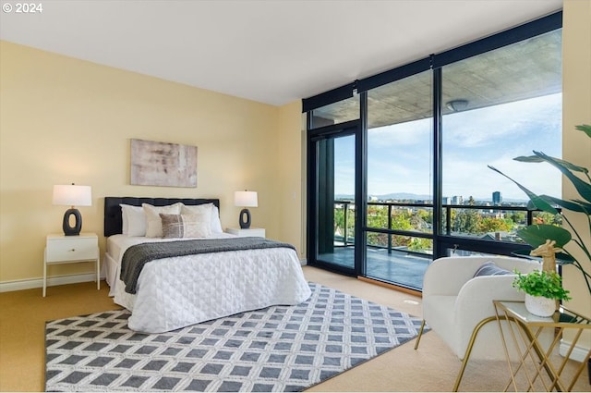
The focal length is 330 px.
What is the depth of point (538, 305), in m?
1.59
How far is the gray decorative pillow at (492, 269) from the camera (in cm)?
220.7
